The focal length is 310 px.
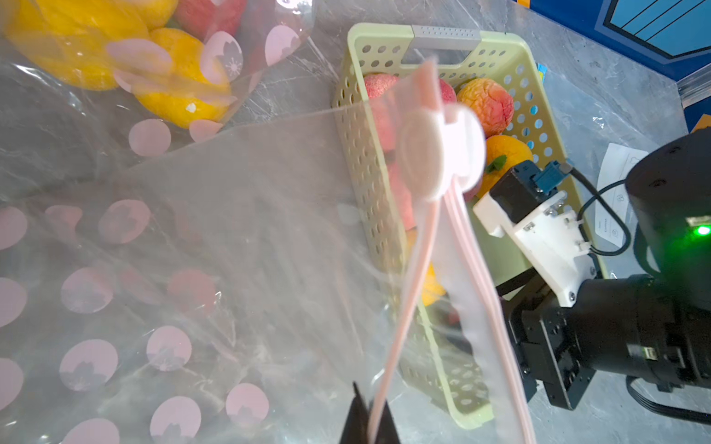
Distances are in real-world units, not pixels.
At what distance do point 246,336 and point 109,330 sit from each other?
0.087m

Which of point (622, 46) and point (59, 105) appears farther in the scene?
point (622, 46)

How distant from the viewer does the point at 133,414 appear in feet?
0.687

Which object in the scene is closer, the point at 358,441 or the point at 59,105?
the point at 358,441

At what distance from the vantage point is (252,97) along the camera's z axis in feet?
0.976

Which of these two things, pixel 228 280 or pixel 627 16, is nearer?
pixel 228 280

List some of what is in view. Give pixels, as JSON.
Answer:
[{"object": "zip-top bag", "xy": [226, 251]}, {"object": "white slider", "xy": [436, 161]}]

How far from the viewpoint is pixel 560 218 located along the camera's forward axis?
20.3 cm

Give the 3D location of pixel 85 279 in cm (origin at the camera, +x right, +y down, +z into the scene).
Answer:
(-18.4, 3.8, 22.1)

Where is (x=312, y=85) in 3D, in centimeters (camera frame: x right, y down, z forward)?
(-4.3, -12.8, 32.2)

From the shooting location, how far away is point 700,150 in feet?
0.441

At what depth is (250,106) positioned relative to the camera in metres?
0.294

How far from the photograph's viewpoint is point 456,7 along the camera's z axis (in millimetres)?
429

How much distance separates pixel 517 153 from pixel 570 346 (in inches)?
7.34

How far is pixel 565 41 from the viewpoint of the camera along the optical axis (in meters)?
0.506

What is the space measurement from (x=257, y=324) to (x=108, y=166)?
6.22 inches

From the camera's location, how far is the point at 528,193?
7.81 inches

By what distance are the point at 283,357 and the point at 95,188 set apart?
0.595 feet
